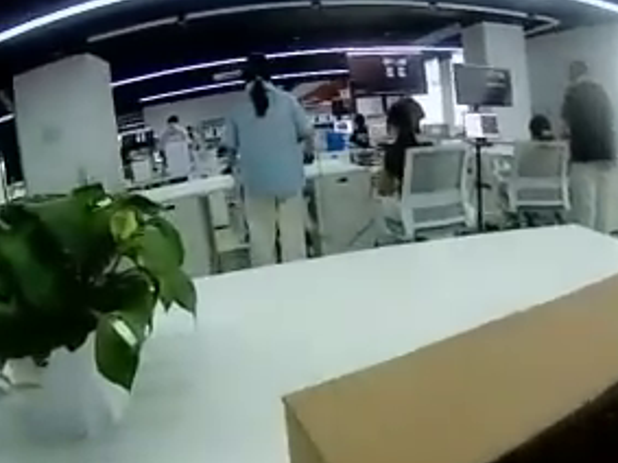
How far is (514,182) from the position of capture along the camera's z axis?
2.955 m

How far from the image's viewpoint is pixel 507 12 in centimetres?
475.0

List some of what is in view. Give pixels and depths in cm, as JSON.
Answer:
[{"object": "potted plant", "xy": [49, 287], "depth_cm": 37.9}, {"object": "brown cardboard lid", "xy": [507, 407], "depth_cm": 8.9}]

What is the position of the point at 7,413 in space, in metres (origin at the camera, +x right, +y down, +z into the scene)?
(-0.449, 0.244, 0.531)

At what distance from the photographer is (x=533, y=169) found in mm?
2894

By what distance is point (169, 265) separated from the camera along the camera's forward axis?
1.742 ft

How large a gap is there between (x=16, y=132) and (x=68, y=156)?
0.807m

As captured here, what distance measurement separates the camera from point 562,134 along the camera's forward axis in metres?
2.865

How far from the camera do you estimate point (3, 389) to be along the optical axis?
47.1 cm

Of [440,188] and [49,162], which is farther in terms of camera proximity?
[49,162]

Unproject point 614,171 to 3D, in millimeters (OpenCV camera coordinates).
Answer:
(2402, -580, 3075)

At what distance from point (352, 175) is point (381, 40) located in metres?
3.753

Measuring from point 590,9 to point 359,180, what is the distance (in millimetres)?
3807

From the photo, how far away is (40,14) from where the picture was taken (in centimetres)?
323.3

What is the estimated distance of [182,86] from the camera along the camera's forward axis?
18.808 feet

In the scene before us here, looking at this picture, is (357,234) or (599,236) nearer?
(599,236)

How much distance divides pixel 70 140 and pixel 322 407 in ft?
18.652

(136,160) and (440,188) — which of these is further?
(136,160)
